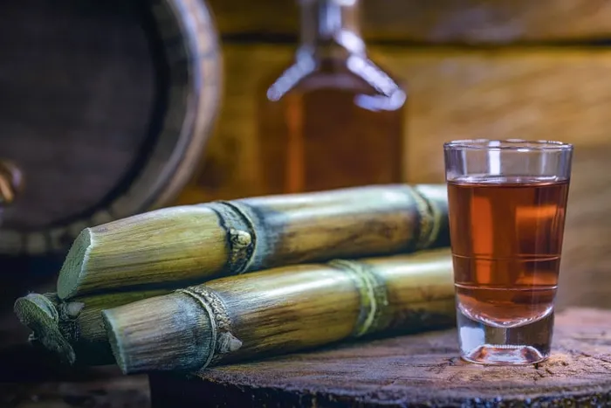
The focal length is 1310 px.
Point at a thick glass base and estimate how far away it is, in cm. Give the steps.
Location: (504, 342)
Opposite edges: (458, 340), (551, 342)
Size in the image = √((551 − 458)² + (342 − 340)²) = 93 px
True size ≈ 3.4 cm
Distance from the camera = focal length × true size ÷ size in the image = 1310 × 3.4 ÷ 93 = 47.9 cm
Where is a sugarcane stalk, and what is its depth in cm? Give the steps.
Location: (253, 237)
Opposite edges: (65, 263), (444, 208)
Size in the image = √((444 − 65)² + (263 − 208)²) = 383 px
True size ≈ 14.3 cm
Distance from the camera = focal length × true size ÷ size in the image = 1310 × 14.3 ÷ 383 = 48.9 cm
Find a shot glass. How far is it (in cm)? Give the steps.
Location: (506, 244)
Opposite edges: (504, 364), (508, 141)
Size in the image = √((508 − 504)² + (364 − 141)²) = 223 px
True size ≈ 8.1 cm
Distance from the camera = focal length × true size ÷ size in the image = 1310 × 8.1 ÷ 223 = 47.6 cm
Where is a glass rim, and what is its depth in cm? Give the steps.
Location: (507, 145)
Opposite edges: (443, 144), (572, 146)
Size in the image = √((572 − 443)² + (146 − 144)²) = 129 px
True size ≈ 4.8 cm
Distance from the camera = focal length × true size ÷ size in the image = 1310 × 4.8 ÷ 129 = 48.7 cm
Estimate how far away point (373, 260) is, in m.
0.526
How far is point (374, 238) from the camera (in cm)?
52.4
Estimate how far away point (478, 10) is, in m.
0.737
